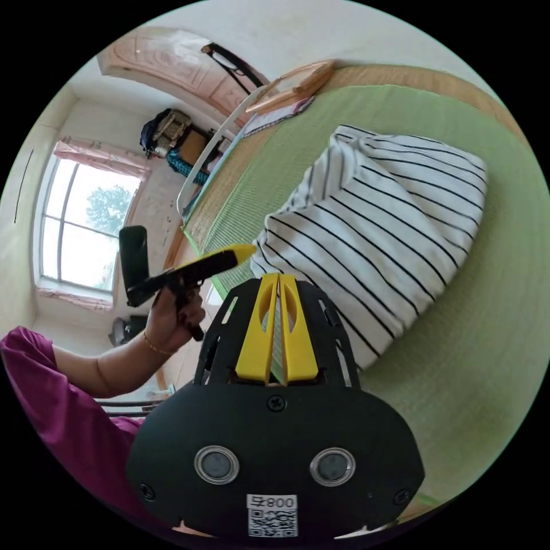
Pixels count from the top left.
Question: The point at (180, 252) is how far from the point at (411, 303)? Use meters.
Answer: 3.191

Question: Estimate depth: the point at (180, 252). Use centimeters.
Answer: 261.0

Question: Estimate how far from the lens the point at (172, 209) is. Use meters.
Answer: 2.335

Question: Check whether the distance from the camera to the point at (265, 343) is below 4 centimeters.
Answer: Nope

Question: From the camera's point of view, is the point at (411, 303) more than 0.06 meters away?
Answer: Yep

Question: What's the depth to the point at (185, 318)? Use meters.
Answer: 0.204

